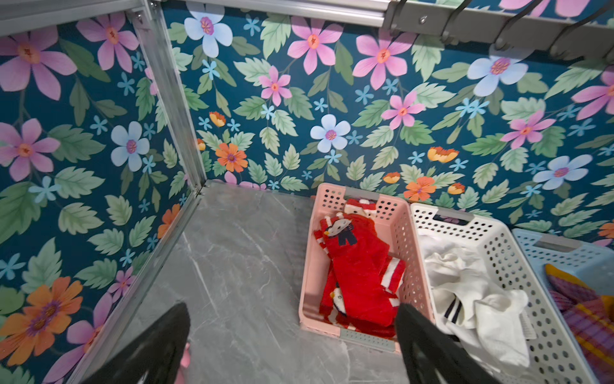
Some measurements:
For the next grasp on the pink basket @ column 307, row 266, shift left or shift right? right
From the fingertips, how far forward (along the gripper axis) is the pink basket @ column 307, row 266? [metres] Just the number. 0.230
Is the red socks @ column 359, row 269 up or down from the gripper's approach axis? down
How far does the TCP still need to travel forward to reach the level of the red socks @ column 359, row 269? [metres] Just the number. 0.239
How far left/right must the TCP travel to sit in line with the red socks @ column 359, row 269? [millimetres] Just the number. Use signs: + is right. +118
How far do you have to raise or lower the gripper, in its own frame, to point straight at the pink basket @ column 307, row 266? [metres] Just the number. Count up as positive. -0.199
